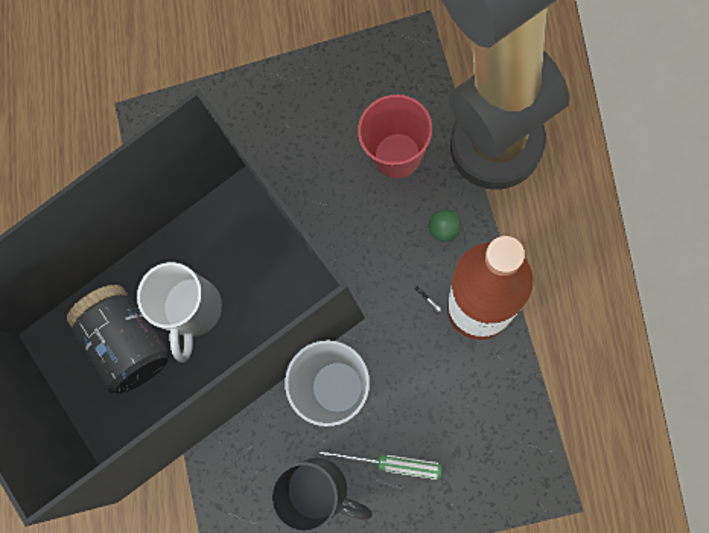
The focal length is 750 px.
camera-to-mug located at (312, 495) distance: 88.2 cm
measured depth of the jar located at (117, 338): 85.9 cm
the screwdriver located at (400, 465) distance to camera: 86.7 cm
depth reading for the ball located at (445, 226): 89.9 cm
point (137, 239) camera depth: 95.2 cm
